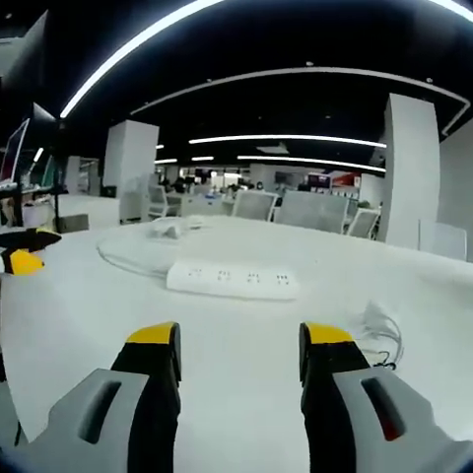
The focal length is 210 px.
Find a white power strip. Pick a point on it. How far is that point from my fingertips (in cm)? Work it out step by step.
Where the fingertips would meet: at (256, 321), depth ≈ 12.8 cm
White power strip: at (200, 276), depth ≈ 30.7 cm
Forward = object depth - fingertip depth = 30.7 - 12.8 = 17.9 cm
Right of the fingertips ≈ -6.9 cm
Down from the fingertips ≈ 0.5 cm
Total distance = sqrt(forward^2 + right^2 + down^2) = sqrt(17.9^2 + (-6.9)^2 + 0.5^2) = 19.2 cm
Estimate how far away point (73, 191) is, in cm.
407.5
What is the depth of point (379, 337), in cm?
21.0
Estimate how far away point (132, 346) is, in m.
0.075
